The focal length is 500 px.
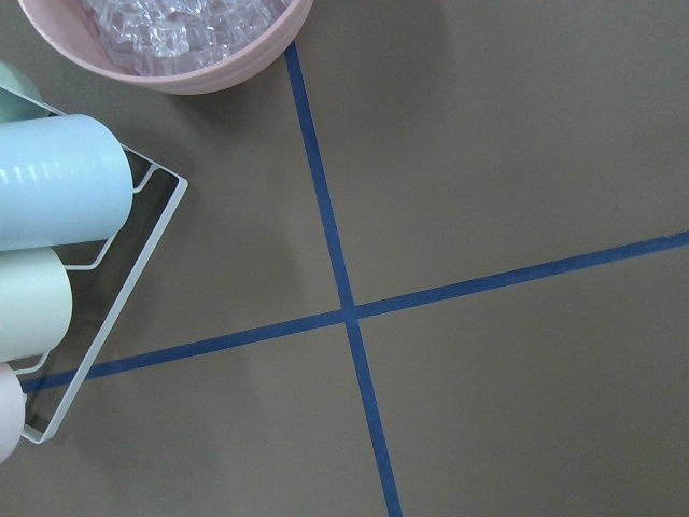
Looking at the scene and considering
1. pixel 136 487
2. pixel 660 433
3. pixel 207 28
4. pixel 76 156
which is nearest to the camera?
pixel 76 156

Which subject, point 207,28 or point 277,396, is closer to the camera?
point 207,28

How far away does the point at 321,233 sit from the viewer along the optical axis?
0.373 m

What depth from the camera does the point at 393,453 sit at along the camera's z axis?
364 mm

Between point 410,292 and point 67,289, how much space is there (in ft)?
0.731

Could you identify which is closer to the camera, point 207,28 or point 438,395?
point 207,28

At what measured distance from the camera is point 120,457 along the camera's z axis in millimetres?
378

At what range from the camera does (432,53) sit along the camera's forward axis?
0.372 metres

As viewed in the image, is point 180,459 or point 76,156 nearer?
point 76,156

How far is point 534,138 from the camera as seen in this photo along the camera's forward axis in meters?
0.365

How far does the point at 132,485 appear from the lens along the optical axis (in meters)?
0.376

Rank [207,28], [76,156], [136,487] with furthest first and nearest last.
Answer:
[136,487] → [207,28] → [76,156]

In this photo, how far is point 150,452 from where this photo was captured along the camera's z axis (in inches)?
14.81

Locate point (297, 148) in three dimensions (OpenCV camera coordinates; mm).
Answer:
(-36, -85, 377)

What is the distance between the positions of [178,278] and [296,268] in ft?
0.298

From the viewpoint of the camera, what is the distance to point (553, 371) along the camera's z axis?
35.8cm

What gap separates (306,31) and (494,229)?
20.5cm

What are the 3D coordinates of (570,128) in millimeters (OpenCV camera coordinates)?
(163, -96, 363)

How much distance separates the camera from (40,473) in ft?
1.251

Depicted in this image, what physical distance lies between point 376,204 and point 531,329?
14.4cm

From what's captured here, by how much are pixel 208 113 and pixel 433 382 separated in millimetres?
263

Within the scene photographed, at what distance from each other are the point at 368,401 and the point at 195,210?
0.633ft

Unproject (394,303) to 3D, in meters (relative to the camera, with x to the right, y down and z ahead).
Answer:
(0.036, 0.031, 0.368)
